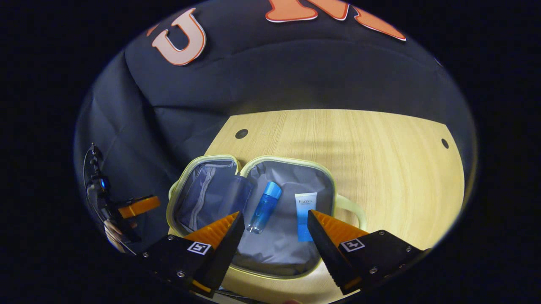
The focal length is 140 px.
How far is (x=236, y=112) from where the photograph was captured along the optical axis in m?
0.566

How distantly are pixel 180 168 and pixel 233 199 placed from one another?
661 millimetres

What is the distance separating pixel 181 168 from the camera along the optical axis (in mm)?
719

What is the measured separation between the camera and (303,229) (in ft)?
0.791

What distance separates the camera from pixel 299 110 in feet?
1.671

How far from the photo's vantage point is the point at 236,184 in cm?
29.3

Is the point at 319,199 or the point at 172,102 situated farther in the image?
the point at 172,102

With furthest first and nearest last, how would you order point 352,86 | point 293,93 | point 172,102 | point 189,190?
point 172,102
point 293,93
point 189,190
point 352,86

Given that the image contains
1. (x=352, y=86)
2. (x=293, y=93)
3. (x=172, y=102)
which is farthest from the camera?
(x=172, y=102)

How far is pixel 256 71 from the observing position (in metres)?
0.336

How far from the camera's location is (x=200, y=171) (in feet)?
1.333

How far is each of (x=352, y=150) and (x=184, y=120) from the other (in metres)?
0.748

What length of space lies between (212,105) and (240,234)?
0.582 metres

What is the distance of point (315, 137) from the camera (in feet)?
1.342

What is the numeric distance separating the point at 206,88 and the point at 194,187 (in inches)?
16.34

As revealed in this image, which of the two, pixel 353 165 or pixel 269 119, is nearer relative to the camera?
pixel 353 165

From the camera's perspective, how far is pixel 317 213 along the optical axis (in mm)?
131

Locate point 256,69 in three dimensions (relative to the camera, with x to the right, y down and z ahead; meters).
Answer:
(-0.044, -0.293, 0.327)

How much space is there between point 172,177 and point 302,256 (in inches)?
33.37

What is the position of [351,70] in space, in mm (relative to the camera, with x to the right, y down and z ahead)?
(218, -264, 251)

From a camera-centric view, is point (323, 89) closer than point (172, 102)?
Yes

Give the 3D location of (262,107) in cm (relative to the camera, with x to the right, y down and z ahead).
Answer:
(-3.6, -22.0, 51.7)

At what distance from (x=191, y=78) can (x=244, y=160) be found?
41.8 centimetres
